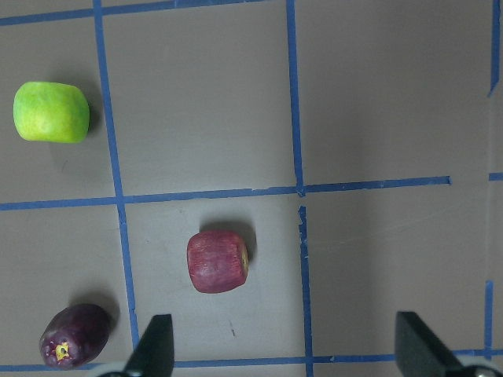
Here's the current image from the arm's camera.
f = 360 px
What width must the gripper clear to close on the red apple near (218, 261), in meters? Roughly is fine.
Something like 0.07 meters.
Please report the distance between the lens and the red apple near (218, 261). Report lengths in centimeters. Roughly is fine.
It's about 42 centimeters away.
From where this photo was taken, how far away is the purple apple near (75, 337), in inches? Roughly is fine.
Close to 17 inches.
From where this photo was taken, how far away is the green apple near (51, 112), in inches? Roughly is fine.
Close to 16 inches.
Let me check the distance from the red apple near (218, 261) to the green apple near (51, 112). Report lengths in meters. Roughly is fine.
Estimated: 0.25 meters.
